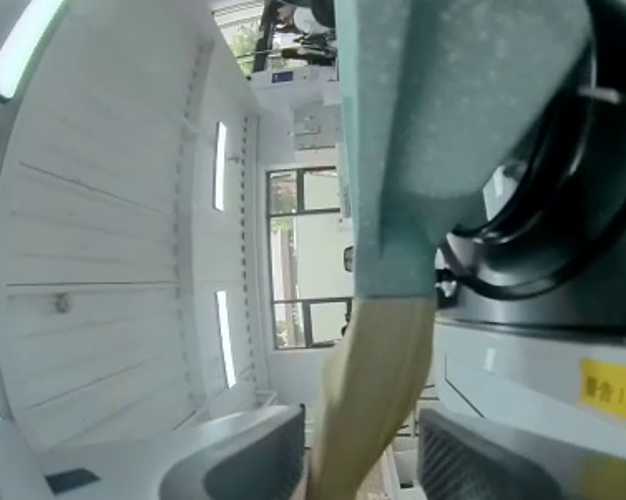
depth of the surface at x=146, y=173 -> 7.8 ft
How far back from the lens is the surface at x=236, y=298? -> 13.5 ft
23 ft — is the surface at x=206, y=97 closer than that to the camera? -> yes
distance camera the surface at x=181, y=323 -> 8.8 ft
Can you tell how far the surface at x=291, y=173 is from the camera? -> 16.2 ft
What's the range from the camera to the surface at x=286, y=170? -> 16.3 ft
